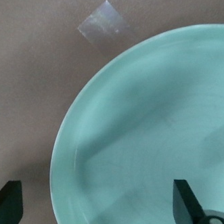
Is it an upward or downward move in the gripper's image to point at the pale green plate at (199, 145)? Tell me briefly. In the picture, up.
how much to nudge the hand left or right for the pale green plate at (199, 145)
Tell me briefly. From here, 61 mm right.
